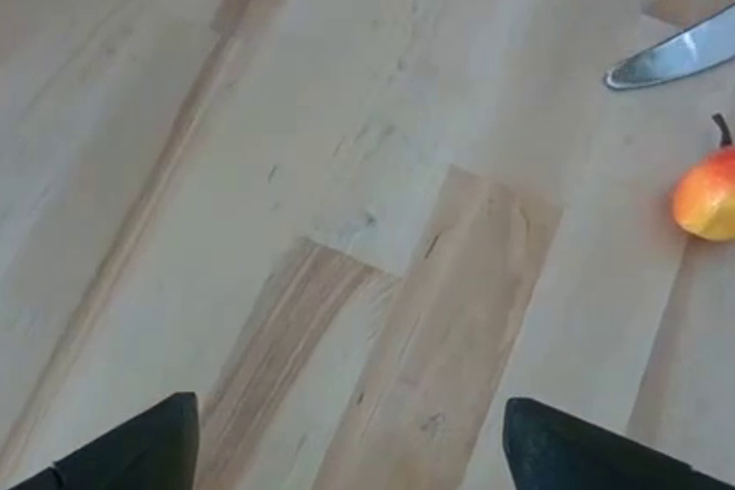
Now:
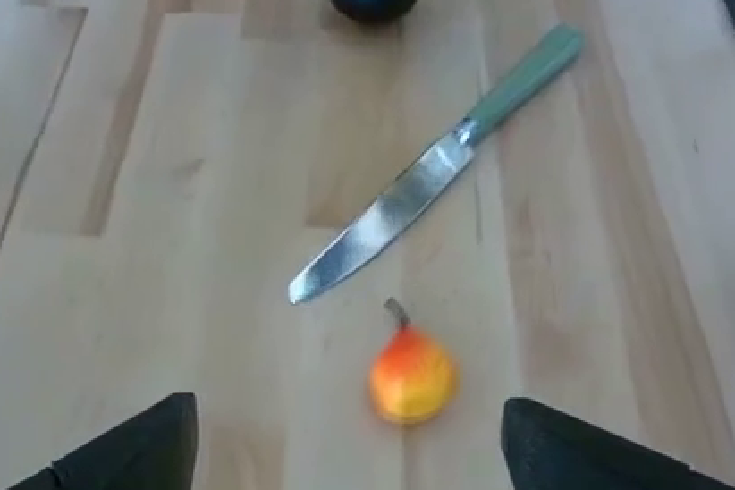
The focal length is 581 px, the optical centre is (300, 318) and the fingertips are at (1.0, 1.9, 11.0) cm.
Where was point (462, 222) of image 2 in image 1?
out of view
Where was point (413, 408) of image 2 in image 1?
[715, 225]
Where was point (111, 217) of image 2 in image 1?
out of view
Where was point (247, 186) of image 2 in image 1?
out of view
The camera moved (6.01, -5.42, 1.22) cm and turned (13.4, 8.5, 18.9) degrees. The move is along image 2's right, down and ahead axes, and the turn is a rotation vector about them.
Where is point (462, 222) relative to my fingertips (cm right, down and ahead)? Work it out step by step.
Match in image 1: out of view, so can't triangulate
Depth: about 25.7 cm
Right of the camera = (x - centre x) * depth / focal length = (462 - 300) * 25.7 / 581 = 7.2 cm
Down from the camera = (y - centre y) * depth / focal length = (222 - 318) * 25.7 / 581 = -4.2 cm
From the fingertips = (right, down, depth) - fingertips = (7.2, -4.2, 25.7) - (1.0, 1.9, 11.0) = (6.2, -6.1, 14.7) cm
Between the fingers? no
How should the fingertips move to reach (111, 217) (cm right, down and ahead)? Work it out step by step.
Match in image 1: out of view, so can't triangulate
Depth: about 25.7 cm
Right of the camera = (x - centre x) * depth / focal length = (111 - 300) * 25.7 / 581 = -8.4 cm
Down from the camera = (y - centre y) * depth / focal length = (217 - 318) * 25.7 / 581 = -4.5 cm
From the fingertips = (right, down, depth) - fingertips = (-8.4, -4.5, 25.7) - (1.0, 1.9, 11.0) = (-9.4, -6.4, 14.7) cm
Between the fingers? no
